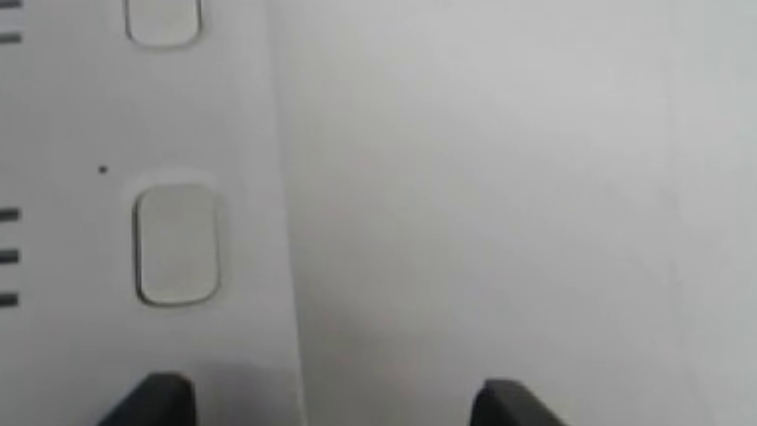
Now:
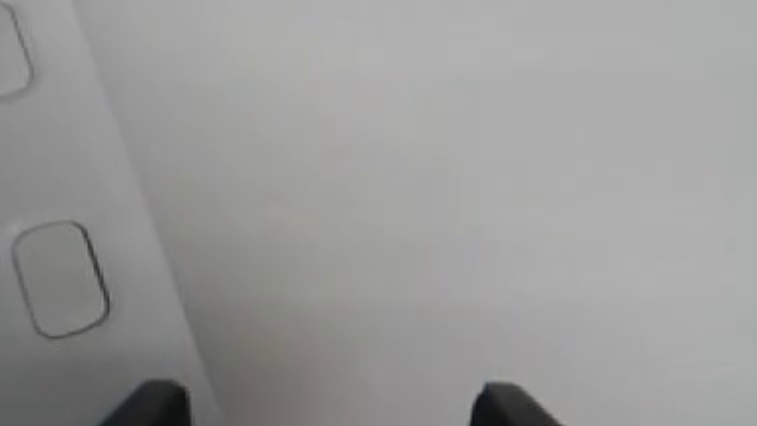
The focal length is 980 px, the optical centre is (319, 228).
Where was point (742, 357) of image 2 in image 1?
out of view
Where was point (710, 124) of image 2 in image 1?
out of view
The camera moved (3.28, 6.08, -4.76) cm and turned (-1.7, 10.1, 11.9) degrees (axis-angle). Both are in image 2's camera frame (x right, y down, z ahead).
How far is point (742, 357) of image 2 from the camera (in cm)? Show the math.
In image 1: out of view, so can't triangulate
Depth by eye ~ 19.1 cm
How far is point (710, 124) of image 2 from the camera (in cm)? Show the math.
In image 1: out of view, so can't triangulate
Depth by eye ~ 20.7 cm
